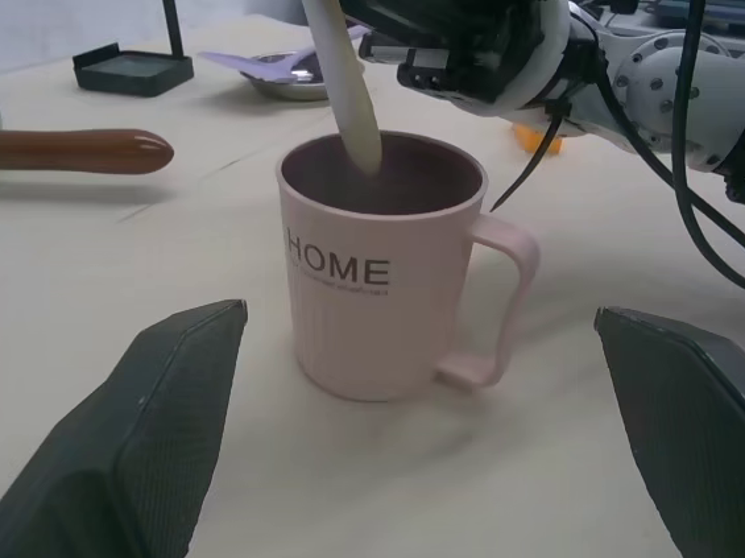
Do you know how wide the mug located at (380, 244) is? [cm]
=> That'd be about 10.0 cm.
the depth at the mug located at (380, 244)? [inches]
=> Approximately 7.1 in.
